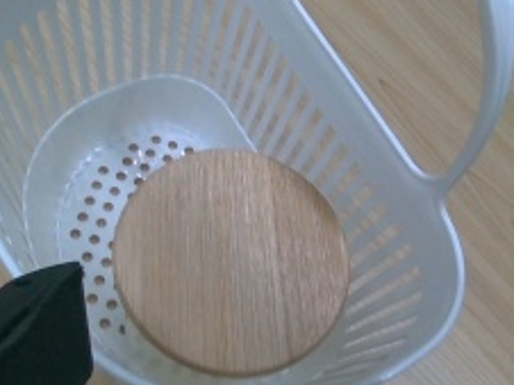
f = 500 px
For a person standing where the camera is and facing the same way, which hand, right or left, is farther from the white slotted basket @ [121, 69]? Right
Suppose the planner flips the frame vertically. Which side, right or left, holds the white slotted basket @ [121, 69]? Left
